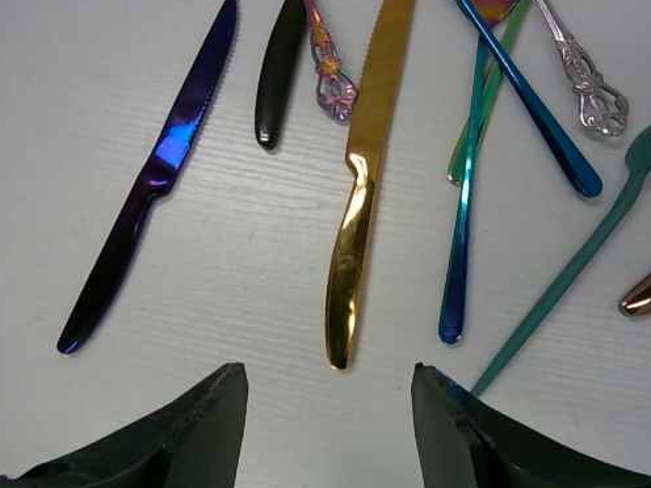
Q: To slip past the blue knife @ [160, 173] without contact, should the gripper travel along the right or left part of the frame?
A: Right.
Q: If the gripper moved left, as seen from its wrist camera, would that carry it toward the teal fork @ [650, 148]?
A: No.
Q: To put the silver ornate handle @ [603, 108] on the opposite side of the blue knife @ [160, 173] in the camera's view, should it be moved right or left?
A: Left.
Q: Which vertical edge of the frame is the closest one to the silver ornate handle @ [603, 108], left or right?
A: Right.
